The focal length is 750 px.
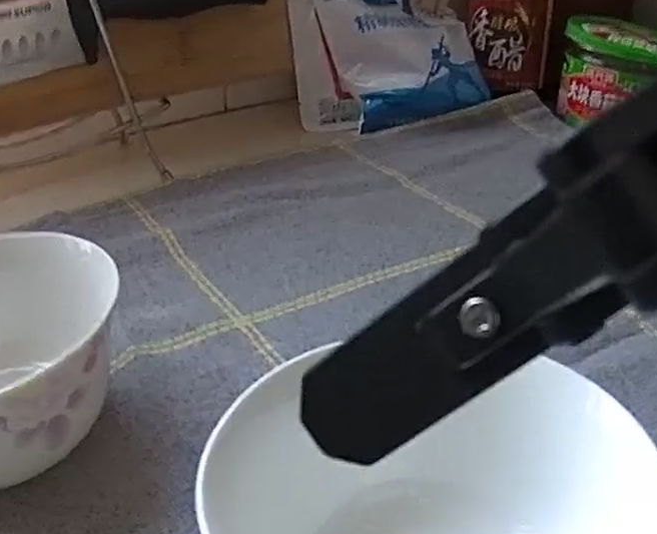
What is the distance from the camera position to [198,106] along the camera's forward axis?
1.856ft

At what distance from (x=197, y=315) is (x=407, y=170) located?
0.189 m

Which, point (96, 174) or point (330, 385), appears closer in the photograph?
point (330, 385)

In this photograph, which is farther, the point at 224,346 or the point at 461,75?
the point at 461,75

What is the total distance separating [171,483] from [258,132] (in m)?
0.342

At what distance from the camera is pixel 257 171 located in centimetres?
45.8

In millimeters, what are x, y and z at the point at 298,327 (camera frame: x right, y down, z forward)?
(-12, 25, 312)

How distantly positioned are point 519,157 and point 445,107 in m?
0.073

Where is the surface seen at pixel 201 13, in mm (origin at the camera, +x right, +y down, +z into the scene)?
(-81, -159, 444)

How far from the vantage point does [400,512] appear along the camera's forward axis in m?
0.179

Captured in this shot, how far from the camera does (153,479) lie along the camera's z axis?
0.231 m

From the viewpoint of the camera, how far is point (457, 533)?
0.174 meters

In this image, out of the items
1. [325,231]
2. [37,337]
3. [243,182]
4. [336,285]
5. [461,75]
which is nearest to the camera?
[37,337]

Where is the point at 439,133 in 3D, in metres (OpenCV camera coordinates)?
(0.074, -0.094, 0.515)

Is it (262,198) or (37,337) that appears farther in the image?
(262,198)

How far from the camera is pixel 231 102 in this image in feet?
1.905

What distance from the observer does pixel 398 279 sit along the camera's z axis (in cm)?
34.6

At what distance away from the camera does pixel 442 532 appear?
0.572 ft

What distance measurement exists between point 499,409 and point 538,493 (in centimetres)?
2.3

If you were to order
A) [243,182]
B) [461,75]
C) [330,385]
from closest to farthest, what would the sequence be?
1. [330,385]
2. [243,182]
3. [461,75]

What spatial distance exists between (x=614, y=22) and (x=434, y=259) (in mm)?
338

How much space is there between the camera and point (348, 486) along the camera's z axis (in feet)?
0.587

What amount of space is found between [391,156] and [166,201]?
0.479 ft
